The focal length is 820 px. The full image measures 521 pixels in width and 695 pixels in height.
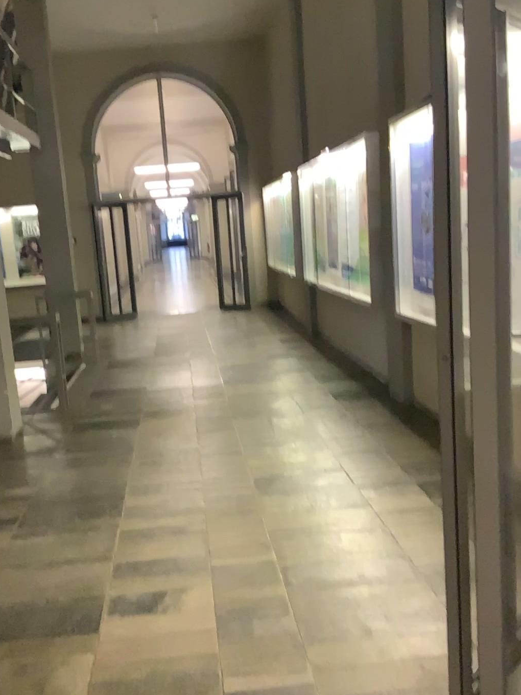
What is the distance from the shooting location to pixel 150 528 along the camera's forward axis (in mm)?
4097

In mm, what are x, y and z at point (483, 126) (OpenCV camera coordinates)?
(548, -544, 2055)

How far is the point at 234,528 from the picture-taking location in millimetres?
4047

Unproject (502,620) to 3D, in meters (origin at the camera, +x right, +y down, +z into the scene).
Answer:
(0.67, 0.75, 2.27)

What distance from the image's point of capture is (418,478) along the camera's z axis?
4.67 metres

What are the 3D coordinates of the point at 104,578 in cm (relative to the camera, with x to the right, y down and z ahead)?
(-69, 102, 356)

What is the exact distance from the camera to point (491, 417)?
7.33ft

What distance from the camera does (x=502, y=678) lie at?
2.29m

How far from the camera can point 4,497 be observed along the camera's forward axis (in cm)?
461

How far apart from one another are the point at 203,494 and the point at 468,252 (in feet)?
8.86

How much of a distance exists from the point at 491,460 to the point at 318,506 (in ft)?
6.96

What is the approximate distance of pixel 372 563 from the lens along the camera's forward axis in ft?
11.7

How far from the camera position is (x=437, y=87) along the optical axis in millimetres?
2170

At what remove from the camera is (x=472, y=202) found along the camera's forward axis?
211 centimetres
